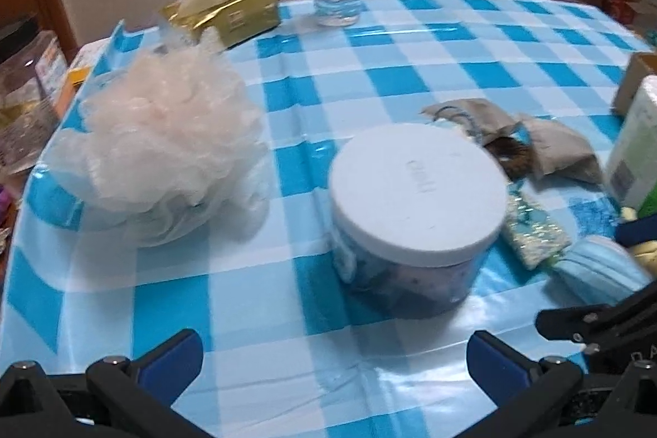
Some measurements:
Operator: Can you tell whether the white-lidded jar at (418, 199) is broader than 6.2 cm? (yes/no)
Robot: Yes
Operator: what depth is the grey cloth at (563, 151) at
Use cm. Digits only.
Robot: 29.4
